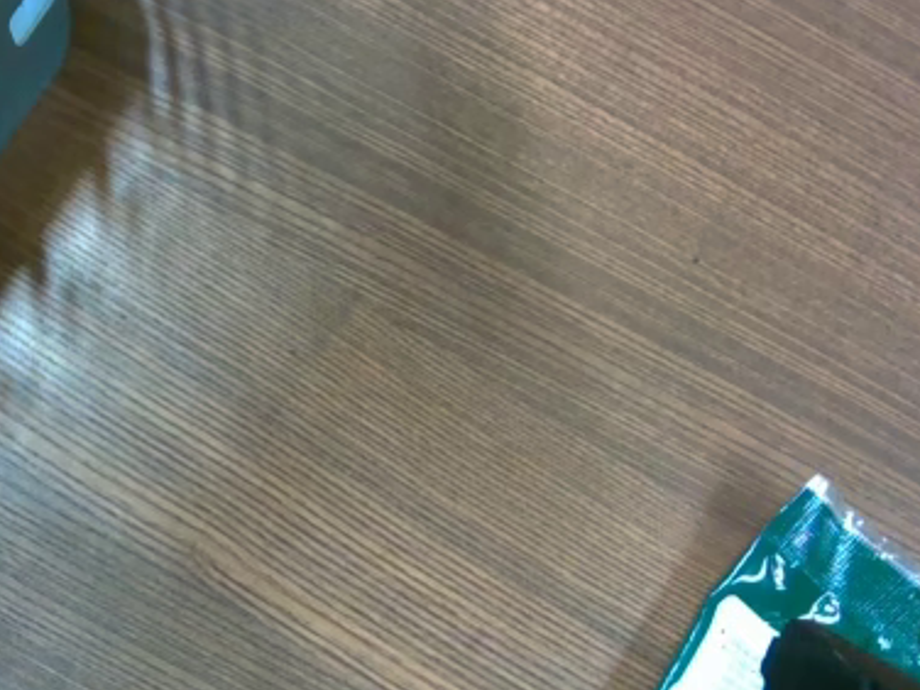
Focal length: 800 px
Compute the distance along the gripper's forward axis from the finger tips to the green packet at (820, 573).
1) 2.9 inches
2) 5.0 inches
2
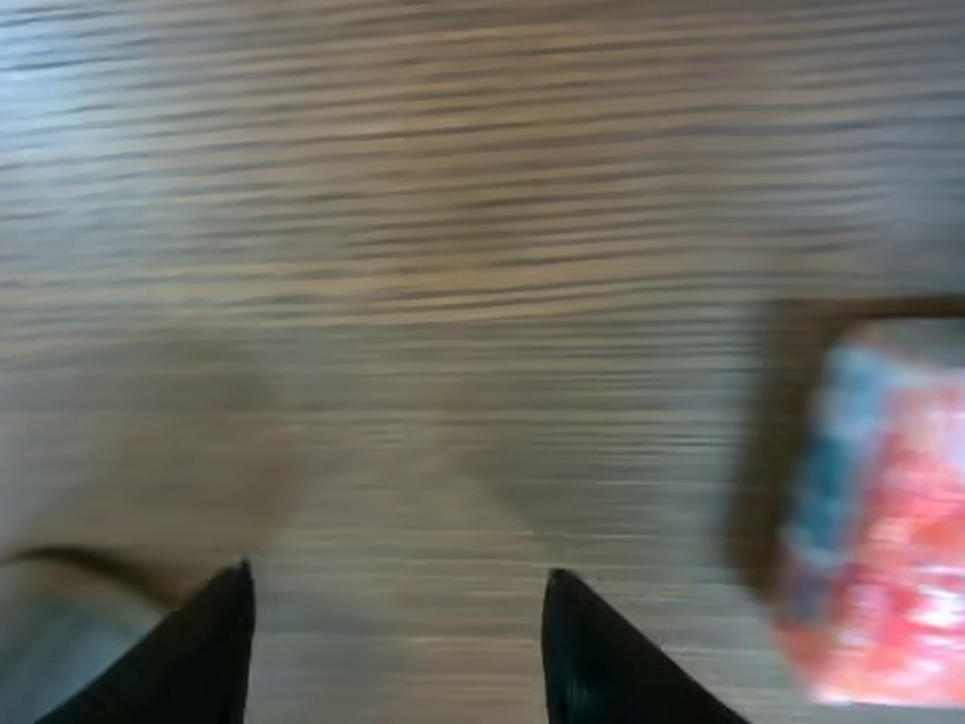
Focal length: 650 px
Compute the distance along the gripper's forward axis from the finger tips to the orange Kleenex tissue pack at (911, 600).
0.6 inches
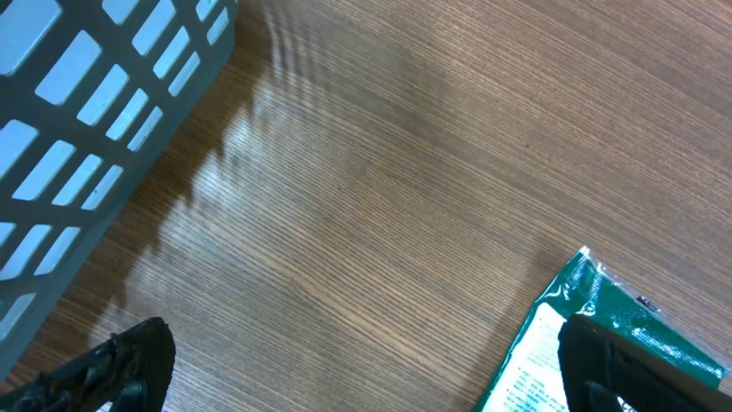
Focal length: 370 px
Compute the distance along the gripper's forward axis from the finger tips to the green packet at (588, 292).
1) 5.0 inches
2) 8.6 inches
1
